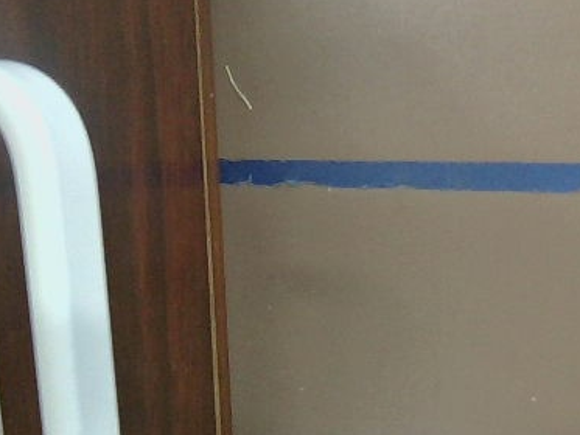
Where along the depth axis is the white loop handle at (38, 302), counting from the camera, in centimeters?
11.4
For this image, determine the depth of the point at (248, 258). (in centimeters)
27.9
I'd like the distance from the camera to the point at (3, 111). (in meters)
0.110
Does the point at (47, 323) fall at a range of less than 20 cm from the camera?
yes
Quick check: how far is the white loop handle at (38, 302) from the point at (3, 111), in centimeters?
3.1
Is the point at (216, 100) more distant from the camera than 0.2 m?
yes
